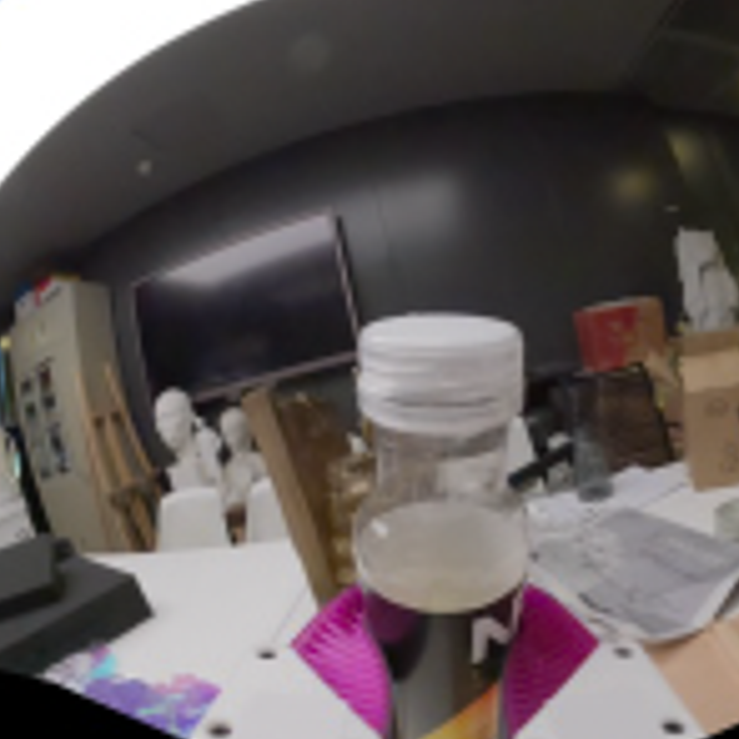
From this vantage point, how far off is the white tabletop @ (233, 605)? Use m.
Its depth is about 0.77 m.

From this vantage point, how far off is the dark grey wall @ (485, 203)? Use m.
Its depth is about 2.38 m.

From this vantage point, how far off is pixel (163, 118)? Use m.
Its depth is about 1.82 m.

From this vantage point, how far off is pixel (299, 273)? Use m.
Its depth is about 2.47 m.

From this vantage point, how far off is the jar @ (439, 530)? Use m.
Its depth is about 0.09 m.

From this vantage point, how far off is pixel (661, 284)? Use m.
Its depth is about 2.20 m.

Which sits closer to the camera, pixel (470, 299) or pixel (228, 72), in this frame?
It looks like pixel (228, 72) is nearer.

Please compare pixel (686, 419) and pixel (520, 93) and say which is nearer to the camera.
Pixel (686, 419) is closest.

